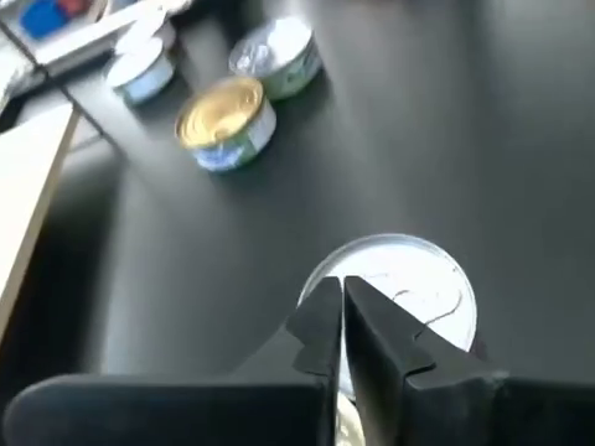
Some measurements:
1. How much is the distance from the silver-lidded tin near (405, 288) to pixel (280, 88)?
The silver-lidded tin near (405, 288) and pixel (280, 88) sit about 24.9 centimeters from each other.
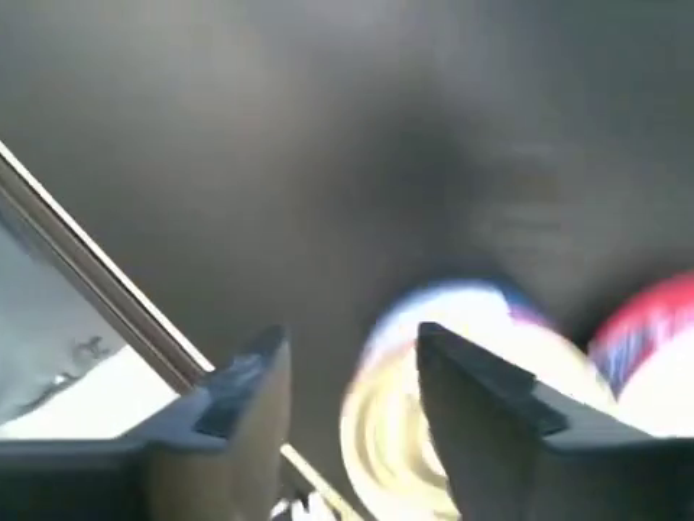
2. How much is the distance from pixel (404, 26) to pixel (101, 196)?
Pixel (404, 26) and pixel (101, 196) sit about 13.6 centimeters from each other.
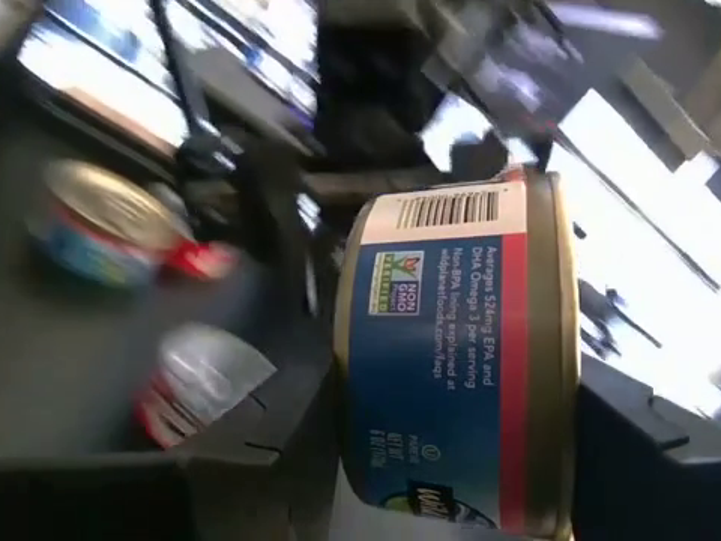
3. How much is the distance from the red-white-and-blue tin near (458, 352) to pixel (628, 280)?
The red-white-and-blue tin near (458, 352) and pixel (628, 280) sit about 312.7 centimeters from each other.
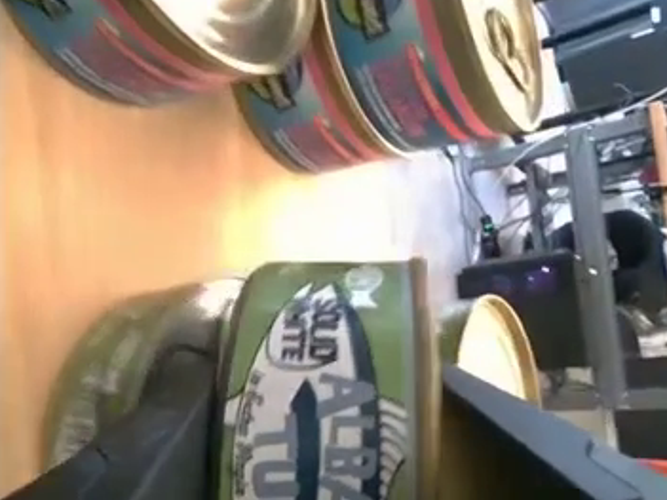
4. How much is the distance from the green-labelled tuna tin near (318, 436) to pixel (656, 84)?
The green-labelled tuna tin near (318, 436) and pixel (656, 84) sit about 347.9 centimeters from each other.
